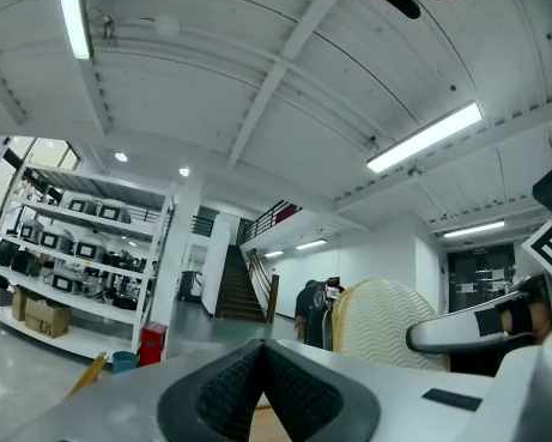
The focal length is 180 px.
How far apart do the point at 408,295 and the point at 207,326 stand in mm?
3281

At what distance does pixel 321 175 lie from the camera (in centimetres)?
272.6

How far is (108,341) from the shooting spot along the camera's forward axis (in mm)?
1164

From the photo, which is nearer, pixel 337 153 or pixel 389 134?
pixel 389 134

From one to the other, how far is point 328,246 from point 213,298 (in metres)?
3.230

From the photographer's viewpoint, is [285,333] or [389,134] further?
[285,333]

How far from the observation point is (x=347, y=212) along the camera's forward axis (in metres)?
3.448

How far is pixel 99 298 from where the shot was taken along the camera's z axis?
4.011 feet

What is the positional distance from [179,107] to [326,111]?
5.262 ft

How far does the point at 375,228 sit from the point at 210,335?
12.338 feet

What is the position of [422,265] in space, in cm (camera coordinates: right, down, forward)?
(271.5, 71.2, 283.9)

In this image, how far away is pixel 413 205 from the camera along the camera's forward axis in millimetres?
2877

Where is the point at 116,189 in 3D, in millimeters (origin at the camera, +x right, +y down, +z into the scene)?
(-1668, -399, 1545)

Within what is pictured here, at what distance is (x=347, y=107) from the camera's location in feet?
5.436

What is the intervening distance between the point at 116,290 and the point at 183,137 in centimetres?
209.4

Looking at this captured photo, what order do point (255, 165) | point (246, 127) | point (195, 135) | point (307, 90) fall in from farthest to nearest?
point (255, 165) > point (195, 135) > point (246, 127) > point (307, 90)

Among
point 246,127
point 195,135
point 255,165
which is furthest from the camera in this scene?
point 255,165

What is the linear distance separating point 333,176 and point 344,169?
0.225 m

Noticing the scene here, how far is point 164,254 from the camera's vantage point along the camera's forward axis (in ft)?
6.020

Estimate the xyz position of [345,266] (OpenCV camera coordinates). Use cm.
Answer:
(165.6, 103.8, 409.5)

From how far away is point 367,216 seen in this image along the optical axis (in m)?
3.542

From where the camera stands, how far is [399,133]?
176.1cm

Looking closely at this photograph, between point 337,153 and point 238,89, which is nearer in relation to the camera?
point 238,89
